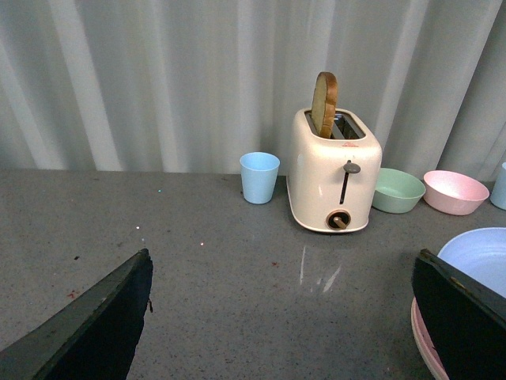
What is the fingertip distance to the blue plate located at (482, 253)? (in inches) Digits only.
16.9
